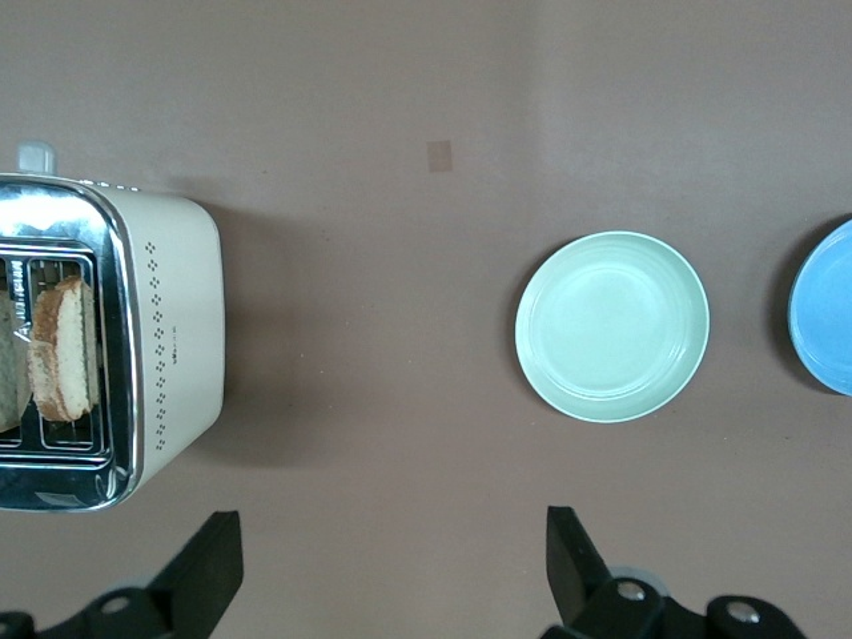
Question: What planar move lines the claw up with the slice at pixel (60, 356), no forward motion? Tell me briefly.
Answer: 22.9cm left and 2.7cm up in the tool frame.

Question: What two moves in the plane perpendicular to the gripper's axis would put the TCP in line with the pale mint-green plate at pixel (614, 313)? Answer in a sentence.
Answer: The alignment correction needed for the pale mint-green plate at pixel (614, 313) in the end effector's frame is 20.2cm right and 4.1cm up.

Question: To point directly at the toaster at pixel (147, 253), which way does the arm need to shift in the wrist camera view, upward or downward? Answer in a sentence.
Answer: Go up to aim at the toaster at pixel (147, 253).

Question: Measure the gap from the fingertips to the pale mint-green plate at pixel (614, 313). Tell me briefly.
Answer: Something like 43.3cm.

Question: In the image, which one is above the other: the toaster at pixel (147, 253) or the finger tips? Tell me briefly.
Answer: In the image, the toaster at pixel (147, 253) is above the finger tips.

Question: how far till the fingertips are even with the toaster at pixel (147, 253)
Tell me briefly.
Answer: Looks like 22.6cm.

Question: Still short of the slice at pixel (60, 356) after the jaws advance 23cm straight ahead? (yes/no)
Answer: no

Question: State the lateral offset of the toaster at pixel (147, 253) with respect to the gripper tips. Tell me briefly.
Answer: Around 20.1cm left.

